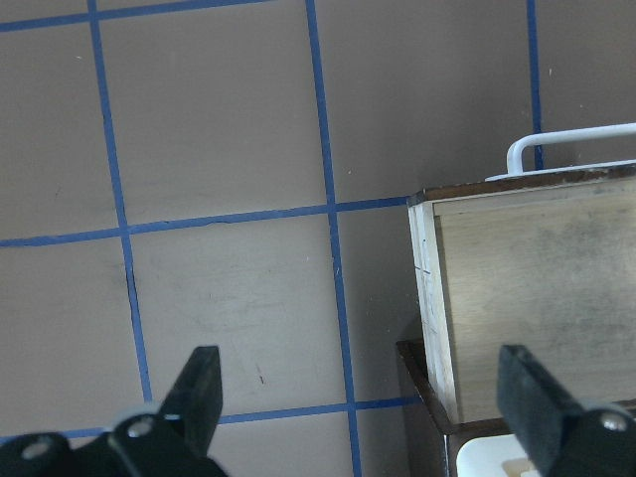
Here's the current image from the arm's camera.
Depth reading at the spot at pixel (149,117)?
=> approx. 516 mm
Is the spot at pixel (355,40) more in the foreground than the spot at pixel (547,311)?
=> no
Which is farther out, the spot at pixel (475,297) or the spot at pixel (405,117)?
=> the spot at pixel (405,117)
Is the spot at pixel (496,42) farther from the camera than the spot at pixel (463,385)?
=> yes
Could you work out the distance between the spot at pixel (547,311) and the spot at pixel (475,297)?
=> approx. 65 mm
